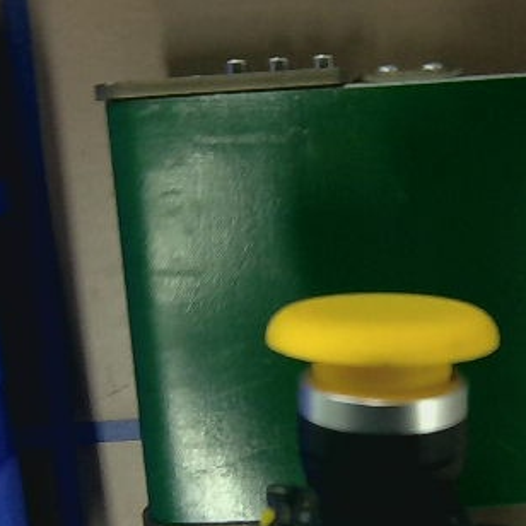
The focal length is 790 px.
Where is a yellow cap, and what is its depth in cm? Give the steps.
Pixel: (381, 345)
Edges: (270, 346), (496, 346)
Apparent size = 496 - 270 = 226 px
Actual size: about 4.8 cm
Distance from the camera = focal length * actual size / apparent size = 790 * 4.8 / 226 = 16.8 cm
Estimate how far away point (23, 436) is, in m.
0.351
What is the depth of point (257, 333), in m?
0.272
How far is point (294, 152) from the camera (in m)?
0.259
